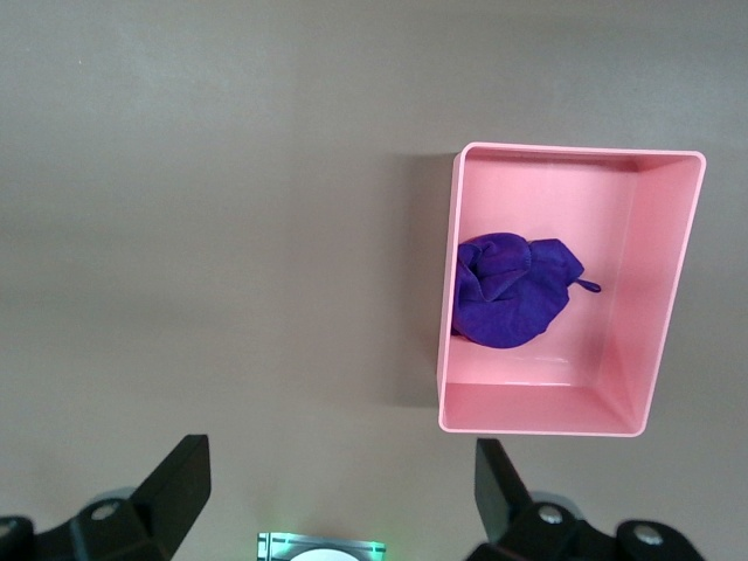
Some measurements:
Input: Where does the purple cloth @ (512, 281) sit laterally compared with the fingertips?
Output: Right by 17.0 cm.
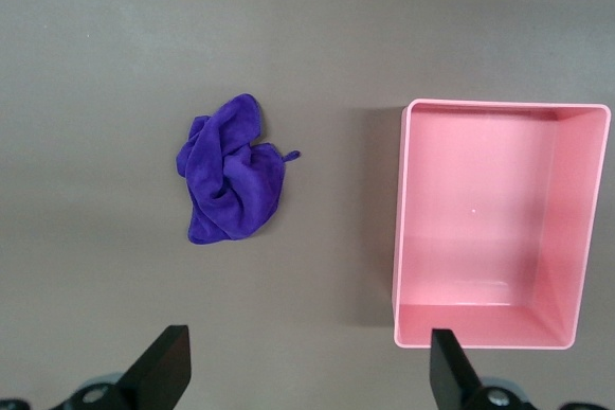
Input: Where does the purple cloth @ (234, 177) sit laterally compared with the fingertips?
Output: Left by 12.9 cm.
